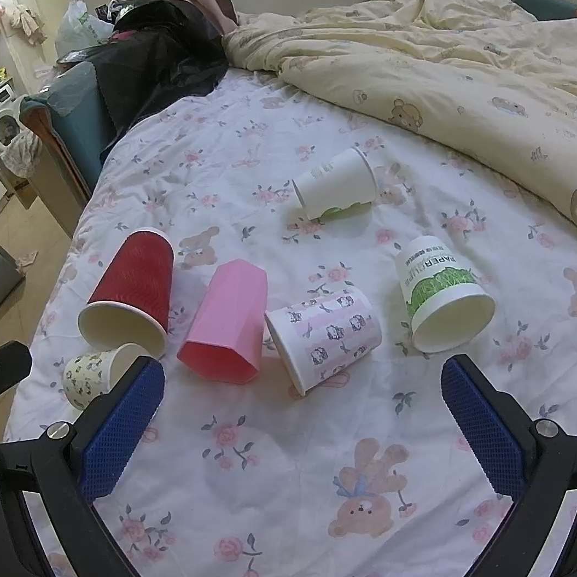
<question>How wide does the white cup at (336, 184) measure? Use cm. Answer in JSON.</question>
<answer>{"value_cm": 5.5}</answer>
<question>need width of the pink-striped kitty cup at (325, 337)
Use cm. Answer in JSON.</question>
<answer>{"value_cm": 7.1}</answer>
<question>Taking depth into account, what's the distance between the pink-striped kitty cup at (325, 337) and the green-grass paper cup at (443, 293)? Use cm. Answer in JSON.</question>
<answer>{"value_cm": 9.0}</answer>
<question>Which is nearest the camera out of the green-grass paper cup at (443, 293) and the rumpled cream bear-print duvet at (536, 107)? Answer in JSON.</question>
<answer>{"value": "green-grass paper cup"}</answer>
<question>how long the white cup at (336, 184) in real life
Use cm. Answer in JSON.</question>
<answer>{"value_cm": 8.5}</answer>
